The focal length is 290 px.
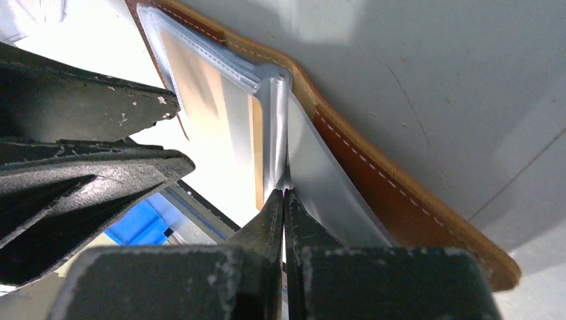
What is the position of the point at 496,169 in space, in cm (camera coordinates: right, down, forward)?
(5.1, 0.2, 6.9)

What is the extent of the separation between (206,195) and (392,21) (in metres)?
0.24

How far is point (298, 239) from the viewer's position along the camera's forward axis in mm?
83

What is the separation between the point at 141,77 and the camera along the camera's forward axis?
0.18 metres

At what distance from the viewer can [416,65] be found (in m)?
0.07

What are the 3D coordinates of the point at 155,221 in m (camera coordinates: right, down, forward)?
(-0.337, 0.157, 0.744)

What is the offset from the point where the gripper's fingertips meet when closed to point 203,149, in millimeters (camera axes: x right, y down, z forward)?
(-48, -24, 21)

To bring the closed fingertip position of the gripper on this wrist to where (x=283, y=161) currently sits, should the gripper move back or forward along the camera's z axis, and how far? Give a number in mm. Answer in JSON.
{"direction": "back", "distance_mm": 33}

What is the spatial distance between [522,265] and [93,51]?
27.1 cm

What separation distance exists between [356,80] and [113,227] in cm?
73.6

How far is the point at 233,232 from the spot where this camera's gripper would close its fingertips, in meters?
0.17

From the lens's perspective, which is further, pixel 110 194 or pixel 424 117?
pixel 110 194

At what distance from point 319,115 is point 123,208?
0.09 m

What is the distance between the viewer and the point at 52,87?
0.374 ft

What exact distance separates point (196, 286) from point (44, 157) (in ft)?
0.29

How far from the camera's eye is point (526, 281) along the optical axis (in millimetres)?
86

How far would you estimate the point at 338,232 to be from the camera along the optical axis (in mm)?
118

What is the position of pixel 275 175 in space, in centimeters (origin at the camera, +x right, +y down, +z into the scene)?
(-0.4, 0.6, 12.3)

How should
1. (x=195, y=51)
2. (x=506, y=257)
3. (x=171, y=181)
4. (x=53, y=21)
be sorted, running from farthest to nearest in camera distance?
(x=53, y=21) → (x=171, y=181) → (x=195, y=51) → (x=506, y=257)

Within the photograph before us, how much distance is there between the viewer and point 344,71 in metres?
0.08

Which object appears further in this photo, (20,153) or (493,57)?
(20,153)

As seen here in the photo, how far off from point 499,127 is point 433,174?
0.02 meters

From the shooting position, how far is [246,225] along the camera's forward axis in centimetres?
9.7

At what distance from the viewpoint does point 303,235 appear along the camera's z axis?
0.09m

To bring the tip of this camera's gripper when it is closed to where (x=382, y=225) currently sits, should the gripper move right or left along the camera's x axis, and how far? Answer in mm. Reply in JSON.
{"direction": "right", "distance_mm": 35}

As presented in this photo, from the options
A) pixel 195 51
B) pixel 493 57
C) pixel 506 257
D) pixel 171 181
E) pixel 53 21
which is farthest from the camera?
pixel 53 21

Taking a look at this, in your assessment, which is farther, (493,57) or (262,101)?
(262,101)
